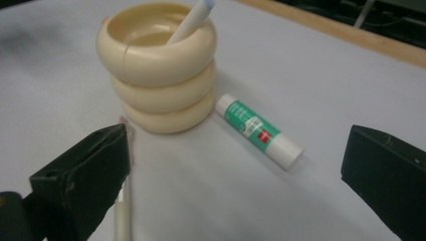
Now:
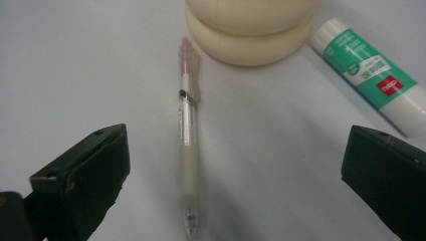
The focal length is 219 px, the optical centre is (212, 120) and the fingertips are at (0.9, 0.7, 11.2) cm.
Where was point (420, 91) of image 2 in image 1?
[283, 137]
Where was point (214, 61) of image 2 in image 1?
[145, 132]
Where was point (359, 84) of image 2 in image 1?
[249, 137]
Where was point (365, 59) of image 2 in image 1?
[248, 120]
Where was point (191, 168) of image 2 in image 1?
[124, 220]
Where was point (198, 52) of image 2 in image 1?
[132, 126]
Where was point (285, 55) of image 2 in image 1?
[197, 122]
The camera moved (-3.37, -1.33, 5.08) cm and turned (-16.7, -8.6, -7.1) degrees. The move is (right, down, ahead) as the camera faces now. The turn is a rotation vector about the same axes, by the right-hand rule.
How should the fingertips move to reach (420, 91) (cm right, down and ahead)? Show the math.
Same point in image 1: (283, 137)
Lens distortion: small
Without the rotation = (283, 137) rotated by (16.7, 8.6, 7.1) degrees = (324, 83)
Disparity in x = 324 − 420 = -96 px
Pixels from centre = 324 − 212 = 112 px
Depth = (focal length × move right − pixels from centre × move ahead) ÷ disparity = (219 × (-3.37) − 112 × 5.08) ÷ (-96) = (-738.03 − 568.96) ÷ (-96) = -1306.99 ÷ (-96) = 13.6 cm
Right of the camera = (x − centre x) × depth ÷ focal length = (420 − 212) × 13.6 ÷ 219 = 12.9 cm
Down from the camera = (y − centre y) × depth ÷ focal length = (91 − 120) × 13.6 ÷ 219 = -1.8 cm
From the fingertips = (right, down, depth) − fingertips = (12.9, -1.8, 13.6) − (0.9, 0.7, 11.2) = (12.0, -2.5, 2.4) cm
Is that point where the fingertips would close? no
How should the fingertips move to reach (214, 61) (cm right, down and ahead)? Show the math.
Same point in image 1: (145, 132)
Lens distortion: small
Without the rotation = (145, 132) rotated by (16.7, 8.6, 7.1) degrees = (181, 61)
Disparity in x = 181 − 214 = -33 px
Pixels from centre = 181 − 212 = -31 px
Depth = (focal length × move right − pixels from centre × move ahead) ÷ disparity = (219 × (-3.37) − (-31) × 5.08) ÷ (-33) = (-738.03 − (-157.48)) ÷ (-33) = -580.55 ÷ (-33) = 17.6 cm
Right of the camera = (x − centre x) × depth ÷ focal length = (214 − 212) × 17.6 ÷ 219 = 0.2 cm
Down from the camera = (y − centre y) × depth ÷ focal length = (61 − 120) × 17.6 ÷ 219 = -4.7 cm
From the fingertips = (right, down, depth) − fingertips = (0.2, -4.7, 17.6) − (0.9, 0.7, 11.2) = (-0.7, -5.4, 6.4) cm
Is that point where the fingertips would close? no
